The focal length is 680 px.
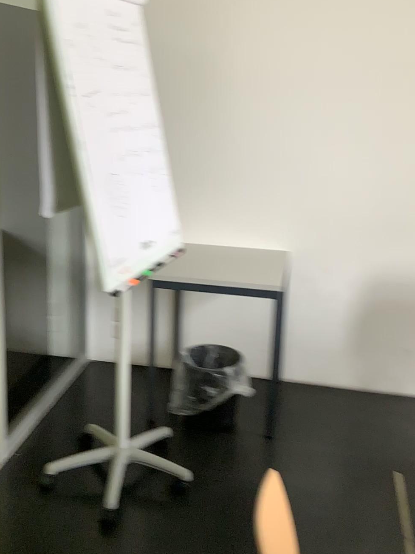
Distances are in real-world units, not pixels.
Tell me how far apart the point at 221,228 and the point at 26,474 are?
151 cm

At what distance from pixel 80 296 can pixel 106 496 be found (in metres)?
1.46

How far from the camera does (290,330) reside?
143 inches

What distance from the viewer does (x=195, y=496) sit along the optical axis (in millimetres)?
2706

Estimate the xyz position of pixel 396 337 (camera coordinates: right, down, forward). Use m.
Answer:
(0.97, 0.31, 3.55)

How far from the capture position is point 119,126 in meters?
2.41

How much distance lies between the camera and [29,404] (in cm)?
326

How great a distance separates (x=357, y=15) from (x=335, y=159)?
684mm

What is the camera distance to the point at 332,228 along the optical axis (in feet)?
11.3

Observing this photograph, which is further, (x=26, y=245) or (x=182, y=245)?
(x=26, y=245)

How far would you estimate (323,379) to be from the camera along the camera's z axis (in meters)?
3.69

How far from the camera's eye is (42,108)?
328 cm

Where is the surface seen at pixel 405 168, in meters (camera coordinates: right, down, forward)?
(0.96, -0.53, 3.30)

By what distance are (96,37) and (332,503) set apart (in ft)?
6.39

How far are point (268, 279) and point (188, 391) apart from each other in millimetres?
646

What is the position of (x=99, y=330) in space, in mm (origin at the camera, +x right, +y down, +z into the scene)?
(-616, 308, 3904)

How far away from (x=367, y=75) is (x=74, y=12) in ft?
5.37

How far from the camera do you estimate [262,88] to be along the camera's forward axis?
3309 mm

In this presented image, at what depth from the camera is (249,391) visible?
3604 mm
